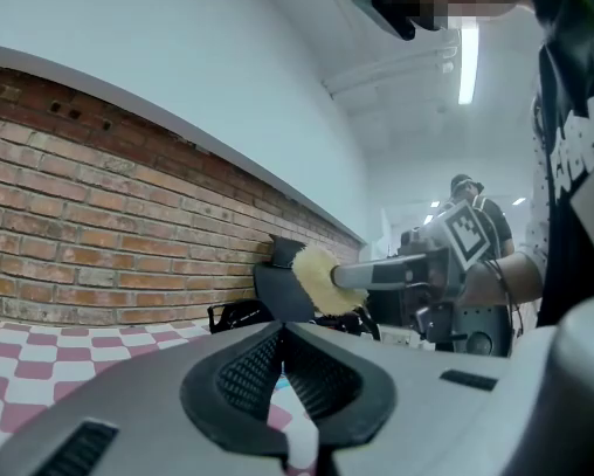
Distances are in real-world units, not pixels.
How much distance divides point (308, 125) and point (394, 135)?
2353mm

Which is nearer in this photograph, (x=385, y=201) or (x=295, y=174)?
(x=295, y=174)

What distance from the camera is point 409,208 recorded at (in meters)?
2.89

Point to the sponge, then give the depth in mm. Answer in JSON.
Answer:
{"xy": [316, 281], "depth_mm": 204}

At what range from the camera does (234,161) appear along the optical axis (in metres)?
0.71

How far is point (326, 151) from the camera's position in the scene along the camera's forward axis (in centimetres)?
143.2

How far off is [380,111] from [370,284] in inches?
116.97

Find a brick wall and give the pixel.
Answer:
(82, 228)

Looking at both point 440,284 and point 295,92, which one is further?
point 295,92

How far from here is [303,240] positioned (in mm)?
1334

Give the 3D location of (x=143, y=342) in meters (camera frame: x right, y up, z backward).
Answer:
(-0.426, -0.301, -0.348)

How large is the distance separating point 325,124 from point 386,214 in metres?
2.30

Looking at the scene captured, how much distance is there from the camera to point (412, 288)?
18.0 cm

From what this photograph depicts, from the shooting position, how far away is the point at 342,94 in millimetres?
1649

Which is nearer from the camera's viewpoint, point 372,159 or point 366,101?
point 366,101

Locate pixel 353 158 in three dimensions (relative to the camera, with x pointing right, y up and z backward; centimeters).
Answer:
(78.3, 107.4, -224.0)

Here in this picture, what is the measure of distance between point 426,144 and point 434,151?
19.5 centimetres

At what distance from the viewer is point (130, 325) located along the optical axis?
1.296ft

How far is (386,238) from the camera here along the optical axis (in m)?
3.19
